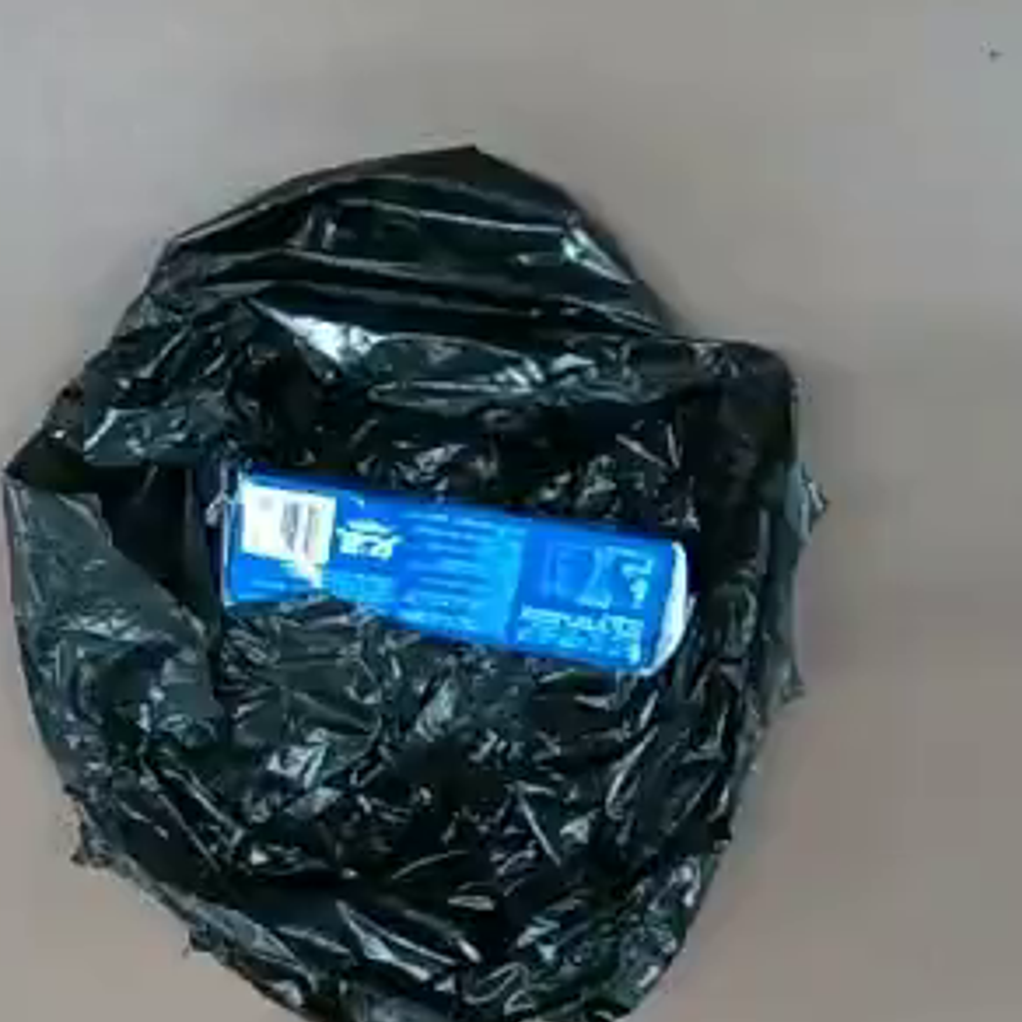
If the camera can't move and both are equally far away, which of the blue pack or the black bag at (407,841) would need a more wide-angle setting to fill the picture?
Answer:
the black bag
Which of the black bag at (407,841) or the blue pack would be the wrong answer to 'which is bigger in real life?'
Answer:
the blue pack
